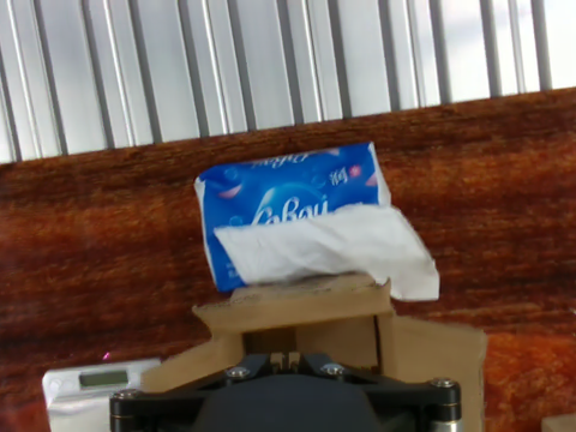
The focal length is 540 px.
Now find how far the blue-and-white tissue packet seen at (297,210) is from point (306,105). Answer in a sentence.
Point (306,105) and the blue-and-white tissue packet seen at (297,210) sit about 9.8 centimeters from each other.
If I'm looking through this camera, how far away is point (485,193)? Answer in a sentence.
Point (485,193) appears at a camera distance of 44.8 centimeters.
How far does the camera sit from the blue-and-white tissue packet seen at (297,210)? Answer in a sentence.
In this image, the depth of the blue-and-white tissue packet seen at (297,210) is roughly 40.3 centimeters.
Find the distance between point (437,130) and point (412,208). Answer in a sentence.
The straight-line distance between point (437,130) and point (412,208) is 6.7 centimeters.
